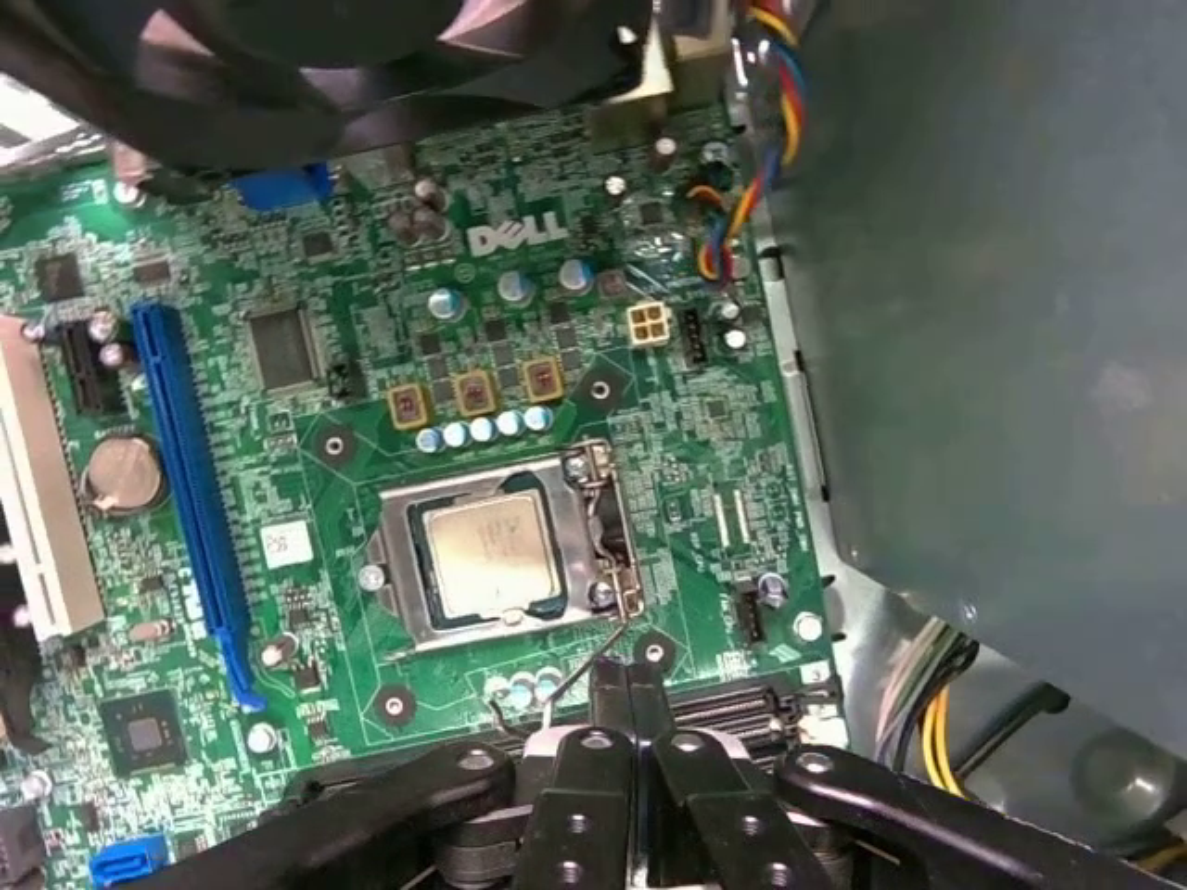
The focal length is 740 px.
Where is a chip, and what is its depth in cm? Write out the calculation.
Location: (141, 727)
Edges: (135, 697), (150, 767)
Apparent span = √((150 - 135)² + (767 - 697)²) = 72 px
Real span ≈ 2.1 cm
Depth = focal length × real span / apparent span = 740 × 2.1 / 72 = 21.6 cm
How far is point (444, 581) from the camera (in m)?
0.20
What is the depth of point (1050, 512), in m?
0.11
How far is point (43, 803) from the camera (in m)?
0.21
